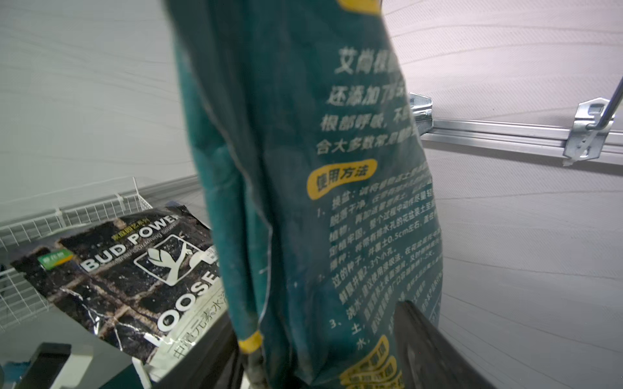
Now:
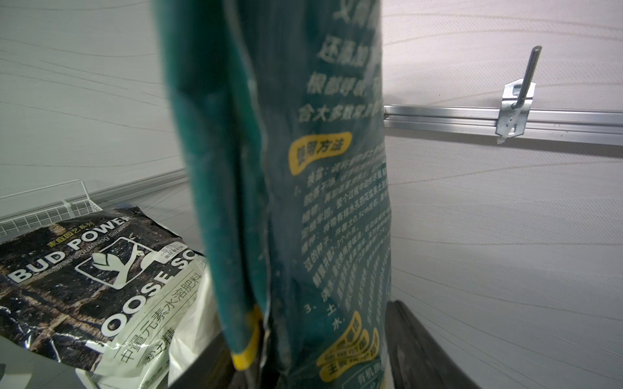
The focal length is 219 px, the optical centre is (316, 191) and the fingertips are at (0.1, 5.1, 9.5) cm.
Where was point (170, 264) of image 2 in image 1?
[215, 265]
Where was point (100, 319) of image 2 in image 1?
[156, 313]
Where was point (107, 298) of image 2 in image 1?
[161, 294]
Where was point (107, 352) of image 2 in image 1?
[162, 346]
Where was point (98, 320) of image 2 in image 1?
[154, 314]
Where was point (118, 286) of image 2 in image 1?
[171, 282]
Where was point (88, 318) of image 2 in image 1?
[146, 312]
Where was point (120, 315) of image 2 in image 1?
[174, 311]
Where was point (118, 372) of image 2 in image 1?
[170, 366]
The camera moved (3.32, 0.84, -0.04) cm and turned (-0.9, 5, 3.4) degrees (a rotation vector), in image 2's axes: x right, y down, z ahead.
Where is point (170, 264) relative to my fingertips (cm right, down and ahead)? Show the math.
Match in image 1: (215, 265)
Lens distortion: small
Without the rotation = (215, 265) rotated by (0.9, -5, -3.4) degrees = (196, 271)
Disparity in x = 196 - 170 = 26 px
Pixels from centre = 196 - 316 = -120 px
Depth = (focal length * move right - pixels from centre * move ahead) / disparity = (219 * 3.32 - (-120) * (-0.04)) / 26 = (727.08 - 4.8) / 26 = 722.28 / 26 = 27.8 cm
Right of the camera ≈ -18.6 cm
Down from the camera ≈ 8.7 cm
Offset = (right, down, depth) - fingertips = (-18.6, 8.7, 27.8) - (0.1, 5.1, 9.5) = (-18.7, 3.6, 18.3) cm
Would closing now pinch that exact spot? no
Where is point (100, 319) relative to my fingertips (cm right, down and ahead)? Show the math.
Match in image 1: (156, 313)
Lens distortion: small
Without the rotation = (156, 313) rotated by (0.9, -5, -3.4) degrees = (135, 327)
Disparity in x = 135 - 100 = 35 px
Pixels from centre = 135 - 316 = -181 px
Depth = (focal length * move right - pixels from centre * move ahead) / disparity = (219 * 3.32 - (-181) * (-0.04)) / 35 = (727.08 - 7.24) / 35 = 719.84 / 35 = 20.6 cm
Right of the camera ≈ -20.4 cm
Down from the camera ≈ 11.3 cm
Offset = (right, down, depth) - fingertips = (-20.4, 11.3, 20.6) - (0.1, 5.1, 9.5) = (-20.5, 6.2, 11.1) cm
Would closing now pinch that exact spot? no
